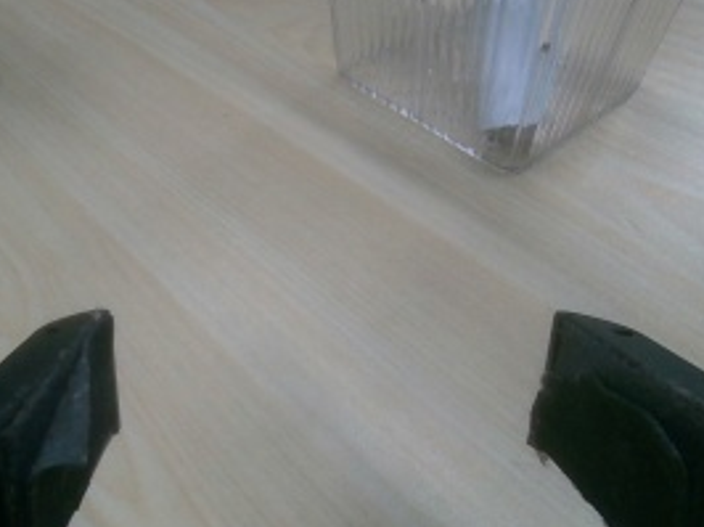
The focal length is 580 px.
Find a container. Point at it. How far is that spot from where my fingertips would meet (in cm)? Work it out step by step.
Where the fingertips would meet: pixel (319, 335), depth ≈ 11.2 cm
Container: pixel (504, 62), depth ≈ 17.9 cm
Forward = object depth - fingertip depth = 17.9 - 11.2 = 6.7 cm
Right of the fingertips ≈ 6.3 cm
Down from the fingertips ≈ -8.1 cm
Distance = √(forward² + right² + down²) = √(6.7² + 6.3² + (-8.1)²) = 12.3 cm
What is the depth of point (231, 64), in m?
0.28
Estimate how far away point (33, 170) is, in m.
0.25
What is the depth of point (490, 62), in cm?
18.3
